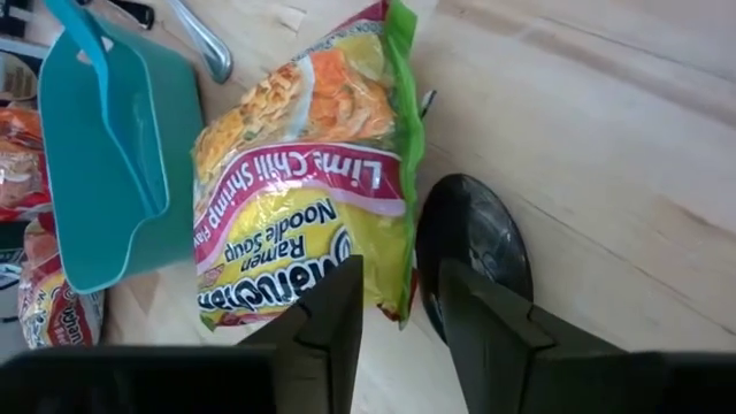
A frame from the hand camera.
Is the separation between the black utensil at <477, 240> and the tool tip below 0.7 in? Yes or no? No
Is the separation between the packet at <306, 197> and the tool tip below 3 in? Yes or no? Yes
